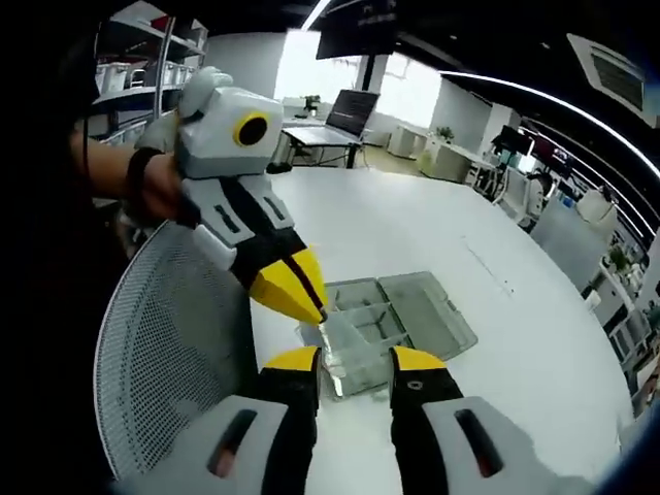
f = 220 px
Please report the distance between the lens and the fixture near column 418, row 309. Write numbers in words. Three hundred twenty-eight millimetres.
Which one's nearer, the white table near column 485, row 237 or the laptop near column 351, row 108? The white table.
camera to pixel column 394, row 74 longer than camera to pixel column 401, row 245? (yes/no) Yes.
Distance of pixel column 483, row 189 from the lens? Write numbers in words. Three thousand six hundred twenty-six millimetres.
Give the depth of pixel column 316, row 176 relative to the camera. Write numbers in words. Seven hundred fifty-one millimetres.
